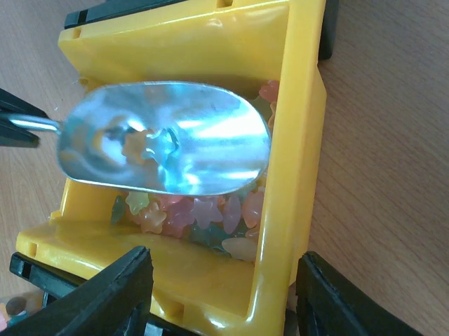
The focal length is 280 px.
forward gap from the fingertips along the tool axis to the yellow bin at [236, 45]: 2.4 in
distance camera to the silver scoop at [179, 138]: 5.7 in
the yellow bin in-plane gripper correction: right by 0.1 in; up by 2.7 in
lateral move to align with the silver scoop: left by 1.0 in
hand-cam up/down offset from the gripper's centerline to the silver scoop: up by 0.9 in
